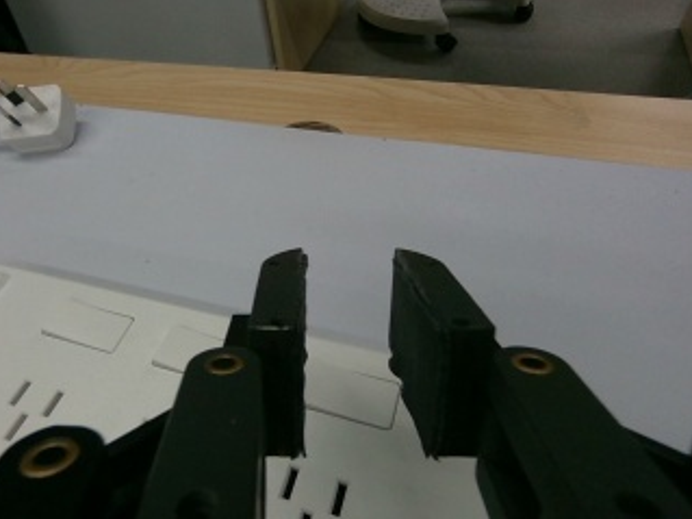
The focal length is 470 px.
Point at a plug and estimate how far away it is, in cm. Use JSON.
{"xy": [37, 131], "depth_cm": 25.6}
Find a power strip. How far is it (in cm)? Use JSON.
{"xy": [18, 350], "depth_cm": 15.1}
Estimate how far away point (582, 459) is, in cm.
5.3
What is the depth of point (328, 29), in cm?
167.5
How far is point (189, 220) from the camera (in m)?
0.220
